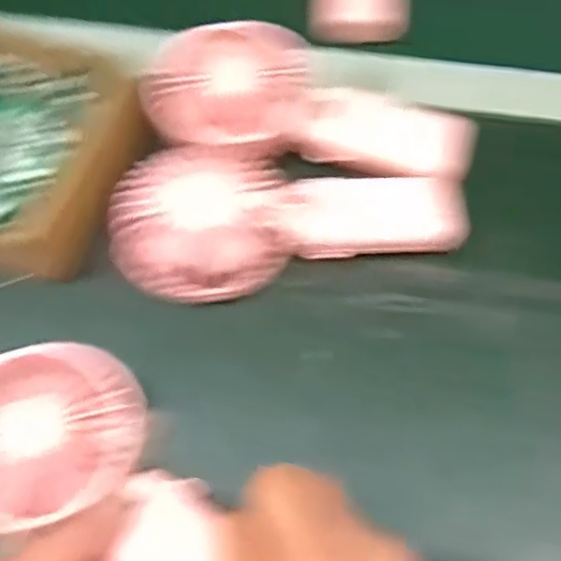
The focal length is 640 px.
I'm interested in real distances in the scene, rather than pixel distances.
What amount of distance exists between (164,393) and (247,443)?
76 millimetres

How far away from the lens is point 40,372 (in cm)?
31.5

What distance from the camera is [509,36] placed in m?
0.797

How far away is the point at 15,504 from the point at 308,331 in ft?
0.800

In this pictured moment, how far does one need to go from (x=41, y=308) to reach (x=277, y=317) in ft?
0.545

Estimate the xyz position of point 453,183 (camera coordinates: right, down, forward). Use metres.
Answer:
(0.103, -0.058, 0.376)

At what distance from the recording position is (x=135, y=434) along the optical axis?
1.010ft

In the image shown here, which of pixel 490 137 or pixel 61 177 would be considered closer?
pixel 61 177

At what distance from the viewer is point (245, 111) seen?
0.384 metres

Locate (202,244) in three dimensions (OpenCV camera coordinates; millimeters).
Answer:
(-42, -19, 344)

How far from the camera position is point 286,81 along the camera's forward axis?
1.284 ft

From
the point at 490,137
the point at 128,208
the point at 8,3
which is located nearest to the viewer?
the point at 128,208

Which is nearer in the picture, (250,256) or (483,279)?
(250,256)

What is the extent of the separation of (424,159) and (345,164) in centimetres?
4.8

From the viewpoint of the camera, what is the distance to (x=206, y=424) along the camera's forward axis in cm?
46.6

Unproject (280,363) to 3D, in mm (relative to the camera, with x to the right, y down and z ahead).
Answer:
(0, 62, 477)

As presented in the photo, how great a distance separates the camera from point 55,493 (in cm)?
29.4

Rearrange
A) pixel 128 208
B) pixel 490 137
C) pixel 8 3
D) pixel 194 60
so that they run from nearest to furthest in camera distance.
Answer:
1. pixel 128 208
2. pixel 194 60
3. pixel 490 137
4. pixel 8 3

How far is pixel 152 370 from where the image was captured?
44.2 centimetres

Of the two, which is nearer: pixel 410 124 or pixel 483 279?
pixel 410 124

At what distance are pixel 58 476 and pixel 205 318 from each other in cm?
18.0

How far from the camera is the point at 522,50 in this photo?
0.797m

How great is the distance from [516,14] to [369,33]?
422mm
